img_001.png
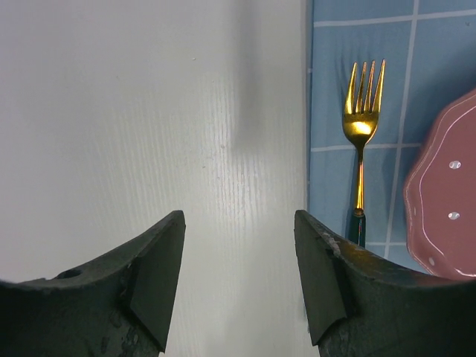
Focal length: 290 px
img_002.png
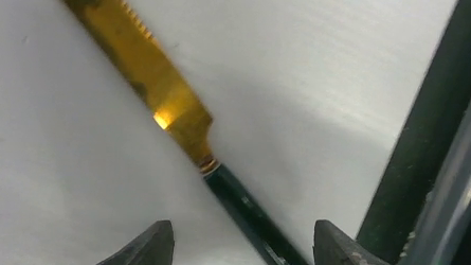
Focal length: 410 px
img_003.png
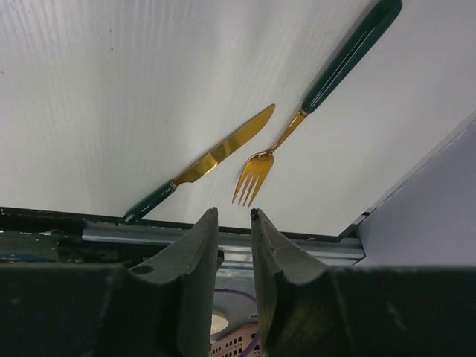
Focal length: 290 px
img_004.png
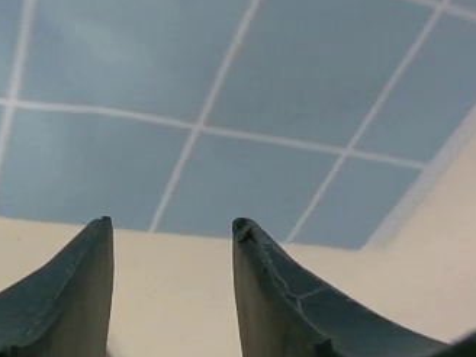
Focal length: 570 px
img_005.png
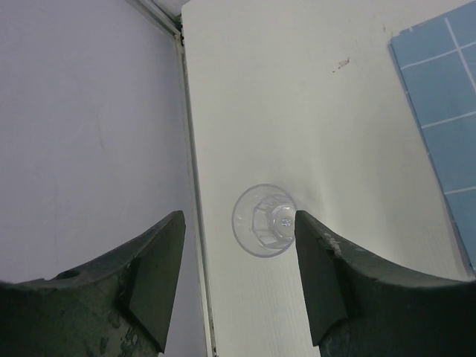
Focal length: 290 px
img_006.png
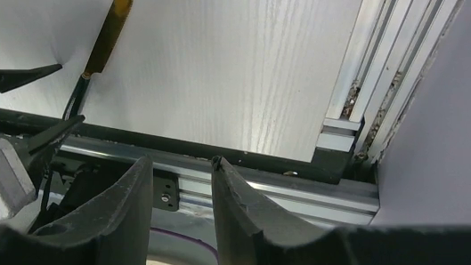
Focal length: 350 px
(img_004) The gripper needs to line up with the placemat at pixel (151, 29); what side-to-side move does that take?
left: 0.9 cm
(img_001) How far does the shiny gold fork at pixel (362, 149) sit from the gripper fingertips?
about 11.7 cm
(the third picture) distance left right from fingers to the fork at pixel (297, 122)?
right: 4.7 cm
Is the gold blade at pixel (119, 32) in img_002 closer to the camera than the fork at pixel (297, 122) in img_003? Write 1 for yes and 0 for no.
1
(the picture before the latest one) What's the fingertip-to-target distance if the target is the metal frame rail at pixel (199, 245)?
about 39.0 cm
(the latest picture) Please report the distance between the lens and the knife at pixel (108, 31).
about 29.3 cm
